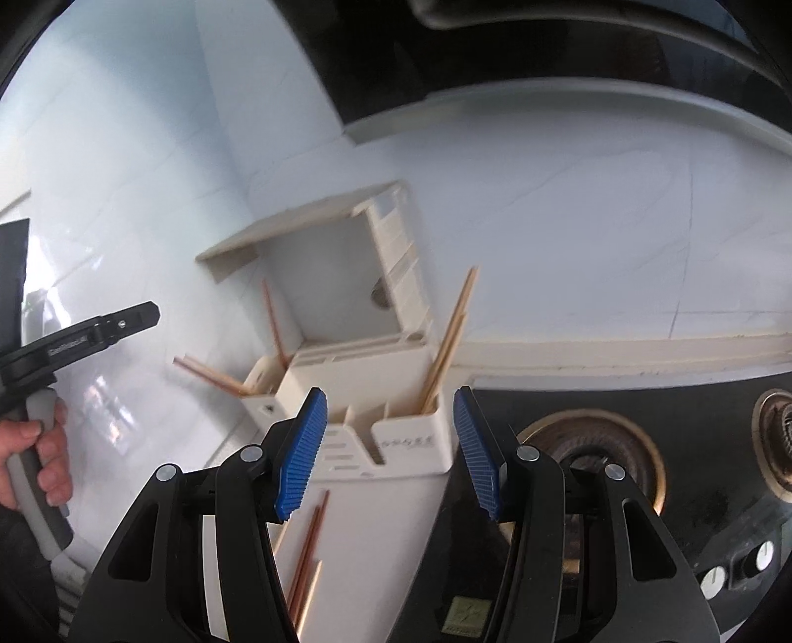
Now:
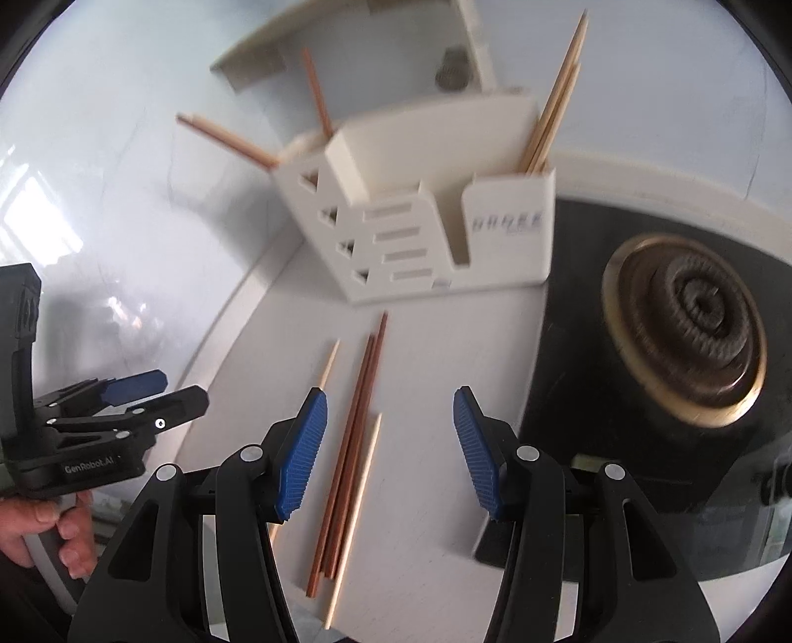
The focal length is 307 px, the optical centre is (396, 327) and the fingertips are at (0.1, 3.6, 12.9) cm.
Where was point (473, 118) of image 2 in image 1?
[383, 367]
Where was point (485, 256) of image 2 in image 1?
[395, 460]
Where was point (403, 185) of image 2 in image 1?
[335, 413]
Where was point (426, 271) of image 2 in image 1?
[355, 467]
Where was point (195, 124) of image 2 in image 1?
[185, 364]
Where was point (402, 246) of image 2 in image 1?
[335, 452]
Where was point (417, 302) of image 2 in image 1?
[351, 484]
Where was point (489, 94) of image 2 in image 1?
[398, 344]
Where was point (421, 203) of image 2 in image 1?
[344, 432]
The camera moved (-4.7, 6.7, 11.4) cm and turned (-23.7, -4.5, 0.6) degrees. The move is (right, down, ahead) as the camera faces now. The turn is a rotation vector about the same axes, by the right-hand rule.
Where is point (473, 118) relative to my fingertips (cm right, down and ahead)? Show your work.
Same point in image 1: (383, 367)
Lens distortion: too large to triangulate
Depth ≈ 18.2 cm
Right of the camera ≈ 5.7 cm
Down from the camera ≈ -15.4 cm
From the fingertips = (right, down, depth) − fingertips = (5.7, -15.4, 18.2) − (0.1, 3.6, 12.9) = (5.6, -19.0, 5.3) cm
Would closing now pinch that exact spot? no
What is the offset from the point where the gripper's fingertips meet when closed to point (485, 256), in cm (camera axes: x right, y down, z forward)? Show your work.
Same point in image 1: (395, 460)
Lens distortion: too large to triangulate
Depth ≈ 24.4 cm
Right of the camera ≈ 7.4 cm
Down from the camera ≈ -5.9 cm
From the fingertips = (right, down, depth) − fingertips = (7.4, -5.9, 24.4) − (0.1, 3.6, 12.9) = (7.3, -9.5, 11.5) cm
Would closing now pinch that exact spot? no
